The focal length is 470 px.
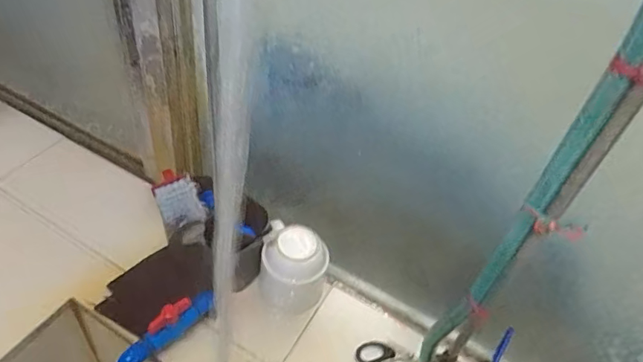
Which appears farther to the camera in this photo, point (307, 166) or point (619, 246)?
point (307, 166)

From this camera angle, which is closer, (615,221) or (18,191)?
(615,221)

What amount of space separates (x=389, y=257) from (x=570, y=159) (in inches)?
15.95

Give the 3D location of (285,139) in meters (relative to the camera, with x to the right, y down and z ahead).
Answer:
(-0.052, -0.056, 0.641)

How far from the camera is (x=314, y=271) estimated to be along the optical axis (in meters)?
0.638

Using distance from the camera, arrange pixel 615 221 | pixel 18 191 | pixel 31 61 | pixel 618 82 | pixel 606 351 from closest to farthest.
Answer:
pixel 618 82, pixel 615 221, pixel 606 351, pixel 18 191, pixel 31 61

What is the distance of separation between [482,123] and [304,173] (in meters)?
0.264

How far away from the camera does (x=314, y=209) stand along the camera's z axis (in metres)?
0.708

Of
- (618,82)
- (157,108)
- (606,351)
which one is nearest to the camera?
(618,82)

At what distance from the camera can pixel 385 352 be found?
26.33 inches

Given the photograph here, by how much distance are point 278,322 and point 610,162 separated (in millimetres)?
453

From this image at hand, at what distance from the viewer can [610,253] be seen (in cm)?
48.9

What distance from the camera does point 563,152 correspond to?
309 millimetres

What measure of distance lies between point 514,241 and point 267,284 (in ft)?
1.427

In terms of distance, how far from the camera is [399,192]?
610 millimetres

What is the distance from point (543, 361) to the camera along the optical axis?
0.630 m

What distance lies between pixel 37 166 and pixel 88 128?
0.119m

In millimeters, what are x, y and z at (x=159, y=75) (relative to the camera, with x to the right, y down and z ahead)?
(-219, -141, 616)

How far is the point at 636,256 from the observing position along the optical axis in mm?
481

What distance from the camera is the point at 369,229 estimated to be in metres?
0.676

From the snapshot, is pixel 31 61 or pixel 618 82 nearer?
pixel 618 82

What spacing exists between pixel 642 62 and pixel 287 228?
1.576 feet

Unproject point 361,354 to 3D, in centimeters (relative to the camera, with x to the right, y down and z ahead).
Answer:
(5.3, 24.2, 66.4)
